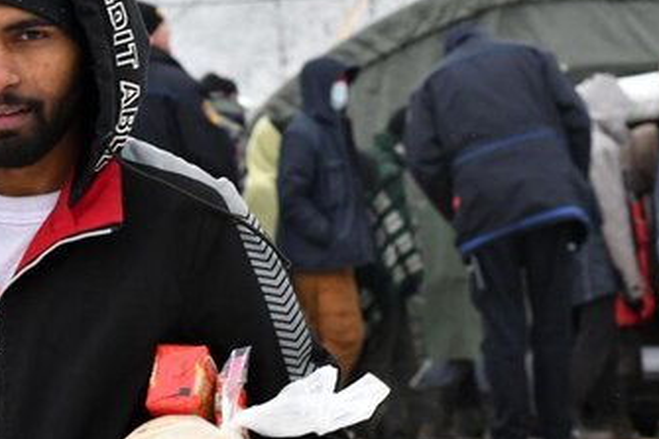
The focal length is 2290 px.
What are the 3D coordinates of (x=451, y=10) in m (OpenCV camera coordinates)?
(0.74, -1.27, 13.93)

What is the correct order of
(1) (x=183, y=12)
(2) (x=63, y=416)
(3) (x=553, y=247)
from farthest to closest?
(1) (x=183, y=12), (3) (x=553, y=247), (2) (x=63, y=416)

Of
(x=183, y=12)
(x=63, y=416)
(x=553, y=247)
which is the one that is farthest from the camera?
(x=183, y=12)

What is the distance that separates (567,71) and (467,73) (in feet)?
10.8

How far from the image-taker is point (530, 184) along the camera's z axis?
417 inches

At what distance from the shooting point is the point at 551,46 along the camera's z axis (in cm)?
1392

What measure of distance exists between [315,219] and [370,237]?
0.47 m

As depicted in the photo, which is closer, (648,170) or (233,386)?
(233,386)

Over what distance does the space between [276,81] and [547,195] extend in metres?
39.3

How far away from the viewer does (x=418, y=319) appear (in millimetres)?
13353

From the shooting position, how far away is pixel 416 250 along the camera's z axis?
13.2 metres

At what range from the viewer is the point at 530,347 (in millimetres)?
11575

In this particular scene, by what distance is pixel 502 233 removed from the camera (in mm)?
10645

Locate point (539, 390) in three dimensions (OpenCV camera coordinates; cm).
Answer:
(101, 82, 1098)

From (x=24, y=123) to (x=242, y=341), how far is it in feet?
1.39

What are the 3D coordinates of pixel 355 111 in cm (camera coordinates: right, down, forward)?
(16, -67, 1419)

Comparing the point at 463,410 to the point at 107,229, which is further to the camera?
the point at 463,410

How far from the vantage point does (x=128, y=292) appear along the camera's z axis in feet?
10.2

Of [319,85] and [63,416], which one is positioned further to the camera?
[319,85]

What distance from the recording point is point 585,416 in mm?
12623

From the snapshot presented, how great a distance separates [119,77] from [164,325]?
348 mm

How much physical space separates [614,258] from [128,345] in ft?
29.7

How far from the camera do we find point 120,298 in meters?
3.10
